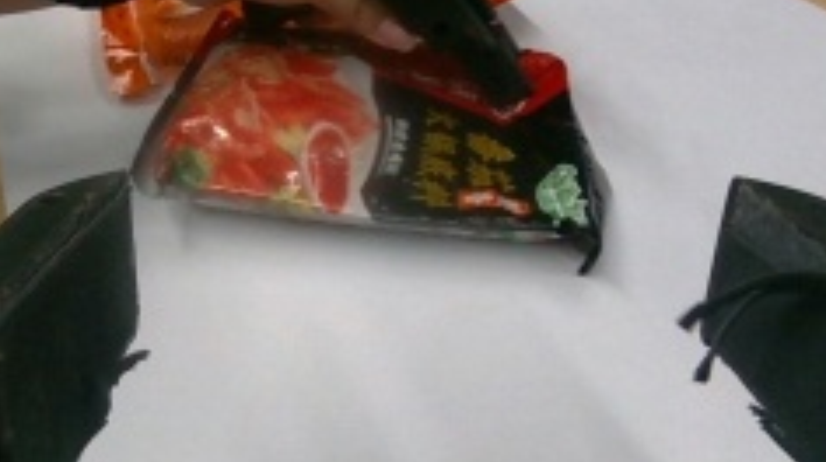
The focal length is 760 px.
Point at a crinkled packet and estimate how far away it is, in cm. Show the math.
Position in the image: (323, 127)
Endpoints: (172, 91), (599, 168)
Apparent size = √((599 - 172)² + (168 - 91)²) = 434 px
True size ≈ 20.5 cm
Depth = focal length × true size / apparent size = 760 × 20.5 / 434 = 35.9 cm
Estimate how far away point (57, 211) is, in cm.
8.2
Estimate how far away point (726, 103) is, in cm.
41.1
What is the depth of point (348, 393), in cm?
28.4
